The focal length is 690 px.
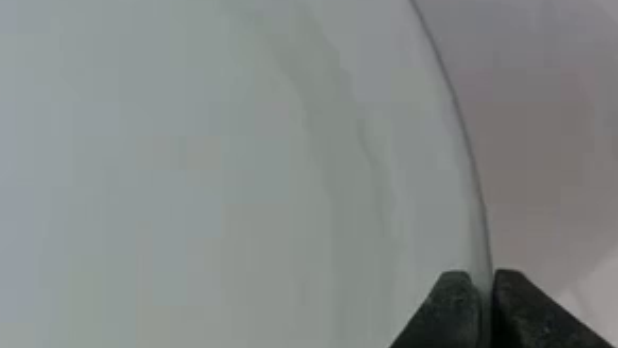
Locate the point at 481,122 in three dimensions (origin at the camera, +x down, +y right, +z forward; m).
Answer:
(-0.018, 0.058, 0.227)

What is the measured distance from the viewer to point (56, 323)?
17.3cm

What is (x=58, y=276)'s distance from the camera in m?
0.17

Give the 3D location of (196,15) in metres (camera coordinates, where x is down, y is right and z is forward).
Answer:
(-0.031, -0.021, 0.142)

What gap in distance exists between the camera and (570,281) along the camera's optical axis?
0.22m

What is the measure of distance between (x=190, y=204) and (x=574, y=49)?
5.13 inches

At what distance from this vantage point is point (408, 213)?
0.430 ft

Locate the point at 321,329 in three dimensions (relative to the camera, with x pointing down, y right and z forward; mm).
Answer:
(33, 3, 145)

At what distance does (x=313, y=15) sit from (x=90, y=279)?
3.22 inches

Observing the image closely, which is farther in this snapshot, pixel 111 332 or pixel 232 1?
pixel 111 332

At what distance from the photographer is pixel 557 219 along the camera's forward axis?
218mm

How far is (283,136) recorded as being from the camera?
14.1cm

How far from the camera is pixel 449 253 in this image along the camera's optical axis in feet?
0.41

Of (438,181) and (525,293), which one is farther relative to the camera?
(438,181)

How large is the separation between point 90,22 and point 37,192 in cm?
4.2

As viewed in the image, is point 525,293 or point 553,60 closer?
point 525,293

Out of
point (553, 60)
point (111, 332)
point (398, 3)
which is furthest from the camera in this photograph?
point (553, 60)

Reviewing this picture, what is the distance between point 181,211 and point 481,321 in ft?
0.28

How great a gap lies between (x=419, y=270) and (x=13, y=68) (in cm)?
9.8

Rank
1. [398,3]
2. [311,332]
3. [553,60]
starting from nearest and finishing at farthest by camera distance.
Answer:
[398,3] < [311,332] < [553,60]

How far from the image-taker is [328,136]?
137 mm

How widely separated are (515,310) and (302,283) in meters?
0.07

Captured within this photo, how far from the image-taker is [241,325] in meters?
0.15
